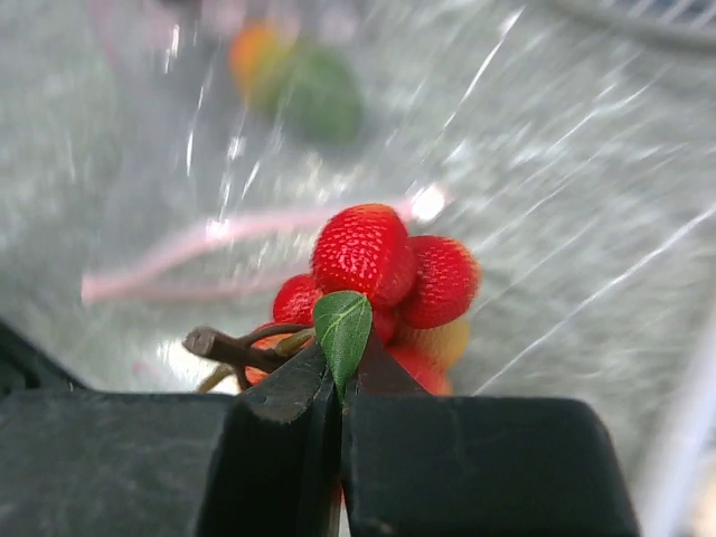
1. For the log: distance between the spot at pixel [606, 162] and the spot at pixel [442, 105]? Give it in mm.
Approximately 130 mm
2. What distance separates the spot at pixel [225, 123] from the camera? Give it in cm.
Approximately 36.0 cm
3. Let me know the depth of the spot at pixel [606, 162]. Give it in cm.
Approximately 32.3 cm
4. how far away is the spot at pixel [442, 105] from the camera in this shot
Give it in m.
Approximately 0.347 m
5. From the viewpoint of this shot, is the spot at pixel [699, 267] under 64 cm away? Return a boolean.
True
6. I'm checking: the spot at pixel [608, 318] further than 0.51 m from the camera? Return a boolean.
False
